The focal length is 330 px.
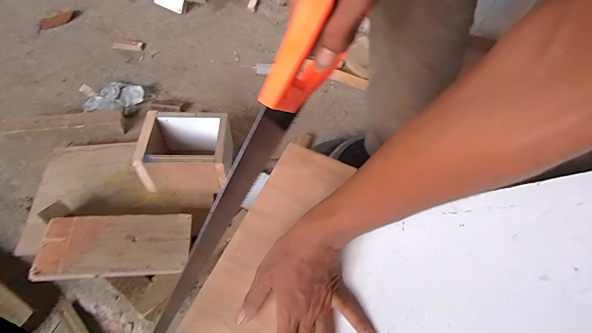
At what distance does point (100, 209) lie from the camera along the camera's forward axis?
0.642 meters

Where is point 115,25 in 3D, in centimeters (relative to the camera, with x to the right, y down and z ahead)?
(-57.1, -44.4, 104.5)

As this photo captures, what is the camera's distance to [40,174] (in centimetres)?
70.5

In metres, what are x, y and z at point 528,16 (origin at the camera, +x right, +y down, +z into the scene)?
(0.122, -0.079, 0.174)

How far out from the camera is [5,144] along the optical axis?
2.451 feet

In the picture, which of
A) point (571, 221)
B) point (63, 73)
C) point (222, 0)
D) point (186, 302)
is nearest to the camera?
point (571, 221)

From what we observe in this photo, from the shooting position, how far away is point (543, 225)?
11.34 inches

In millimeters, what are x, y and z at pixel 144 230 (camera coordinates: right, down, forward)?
(-258, 110, 564)

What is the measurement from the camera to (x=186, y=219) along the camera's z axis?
57.6cm

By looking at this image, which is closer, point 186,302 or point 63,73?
point 186,302

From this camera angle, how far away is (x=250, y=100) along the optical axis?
0.893m

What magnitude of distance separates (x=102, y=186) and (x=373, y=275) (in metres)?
0.579

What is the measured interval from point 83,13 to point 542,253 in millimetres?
1337

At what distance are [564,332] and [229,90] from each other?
837mm

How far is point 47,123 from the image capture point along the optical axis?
739 mm

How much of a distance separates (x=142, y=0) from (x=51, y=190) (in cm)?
78.1

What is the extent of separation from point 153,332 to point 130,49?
807 mm

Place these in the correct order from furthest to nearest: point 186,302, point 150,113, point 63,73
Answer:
point 63,73 → point 150,113 → point 186,302

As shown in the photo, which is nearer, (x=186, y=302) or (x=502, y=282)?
(x=502, y=282)

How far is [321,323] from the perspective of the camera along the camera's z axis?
33.9 centimetres

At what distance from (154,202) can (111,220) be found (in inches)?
3.53

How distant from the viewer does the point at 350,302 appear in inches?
13.53
